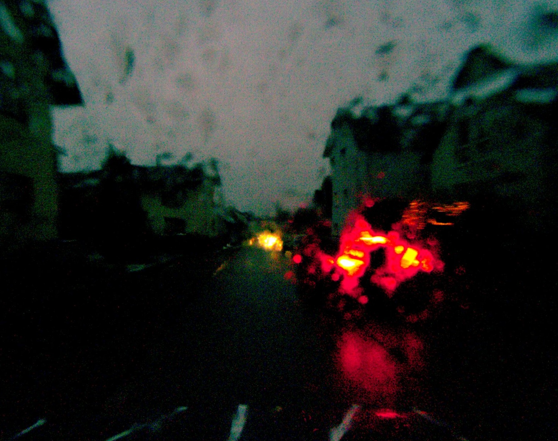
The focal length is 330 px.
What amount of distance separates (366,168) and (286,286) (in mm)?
13039

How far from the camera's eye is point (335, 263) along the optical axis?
7249mm

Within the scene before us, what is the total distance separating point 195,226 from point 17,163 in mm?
21389

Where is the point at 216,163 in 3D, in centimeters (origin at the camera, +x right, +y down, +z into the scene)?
(-681, -619, 3603)

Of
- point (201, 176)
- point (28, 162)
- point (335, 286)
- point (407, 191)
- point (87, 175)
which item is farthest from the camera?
point (87, 175)

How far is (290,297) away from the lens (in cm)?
839

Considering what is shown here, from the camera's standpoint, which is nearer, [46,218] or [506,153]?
[46,218]

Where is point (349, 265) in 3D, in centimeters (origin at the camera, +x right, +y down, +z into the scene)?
(141, 92, 689)

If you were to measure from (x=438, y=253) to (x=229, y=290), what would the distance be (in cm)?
816

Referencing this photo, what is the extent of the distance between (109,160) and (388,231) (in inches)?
557

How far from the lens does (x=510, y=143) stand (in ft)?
45.6

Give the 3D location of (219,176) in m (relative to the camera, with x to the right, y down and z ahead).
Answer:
(-6.97, -5.04, 38.41)

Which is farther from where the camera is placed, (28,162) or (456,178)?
(456,178)

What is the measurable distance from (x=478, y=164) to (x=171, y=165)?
28971 mm

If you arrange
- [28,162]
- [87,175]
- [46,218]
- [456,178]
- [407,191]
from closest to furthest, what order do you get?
[28,162] → [46,218] → [456,178] → [407,191] → [87,175]

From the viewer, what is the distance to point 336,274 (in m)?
7.08

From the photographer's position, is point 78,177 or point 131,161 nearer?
point 131,161

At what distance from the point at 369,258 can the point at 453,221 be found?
7.97m

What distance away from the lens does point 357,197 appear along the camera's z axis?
920 inches

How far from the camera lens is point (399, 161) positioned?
68.8ft

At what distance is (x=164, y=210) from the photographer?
30217 mm

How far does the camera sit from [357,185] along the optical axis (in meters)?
23.3

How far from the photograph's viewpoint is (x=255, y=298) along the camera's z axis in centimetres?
843
